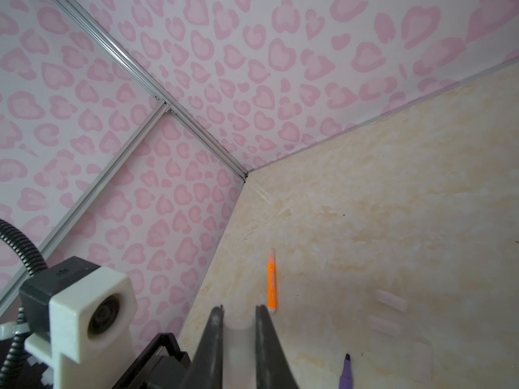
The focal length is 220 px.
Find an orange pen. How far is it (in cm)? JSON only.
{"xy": [272, 253], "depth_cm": 52.2}
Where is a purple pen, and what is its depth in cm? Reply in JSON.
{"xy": [346, 376], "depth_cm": 28.3}
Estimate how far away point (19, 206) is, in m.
0.523
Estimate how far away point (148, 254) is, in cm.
68.1
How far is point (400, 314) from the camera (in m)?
0.286
